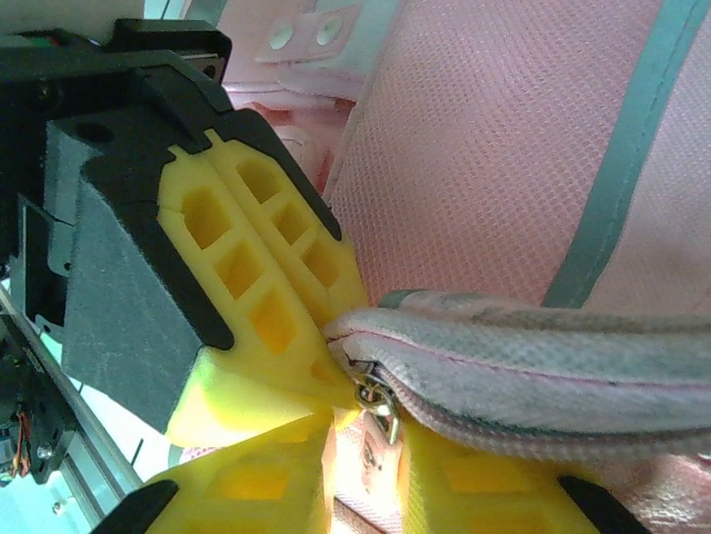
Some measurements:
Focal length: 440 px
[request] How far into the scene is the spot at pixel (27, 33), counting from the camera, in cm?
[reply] 9.3 cm.
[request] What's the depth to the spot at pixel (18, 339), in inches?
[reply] Approximately 17.6 in.
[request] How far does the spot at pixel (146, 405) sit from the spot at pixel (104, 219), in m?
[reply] They're about 0.039 m apart.
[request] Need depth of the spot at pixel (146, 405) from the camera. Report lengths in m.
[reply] Around 0.086 m.
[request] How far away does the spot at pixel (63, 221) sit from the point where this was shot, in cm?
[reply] 7.7 cm from the camera.
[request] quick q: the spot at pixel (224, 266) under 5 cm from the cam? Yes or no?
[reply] No.
